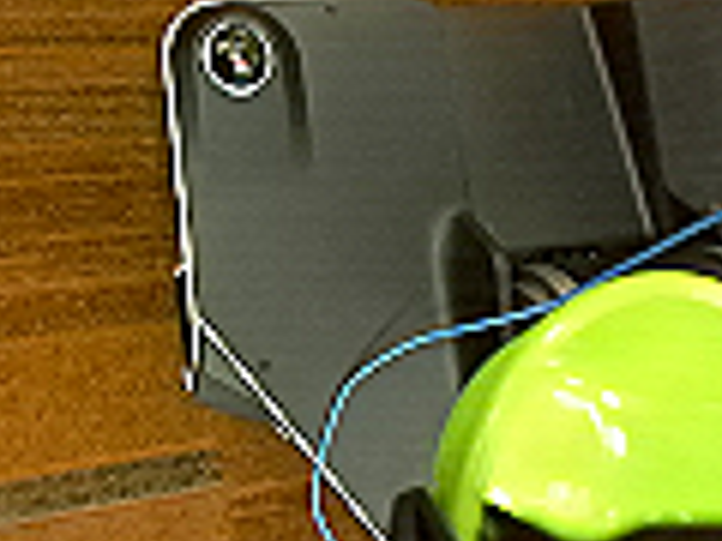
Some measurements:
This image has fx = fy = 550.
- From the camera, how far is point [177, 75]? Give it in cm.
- Estimated at 40.8 cm.
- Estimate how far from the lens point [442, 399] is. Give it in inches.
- The depth is 16.2 in.
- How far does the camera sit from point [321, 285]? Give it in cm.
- 41.3 cm from the camera.
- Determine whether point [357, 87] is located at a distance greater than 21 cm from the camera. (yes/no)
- yes
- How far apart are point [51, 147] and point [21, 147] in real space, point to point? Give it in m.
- Just about 0.033 m.
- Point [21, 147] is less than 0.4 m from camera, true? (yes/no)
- no
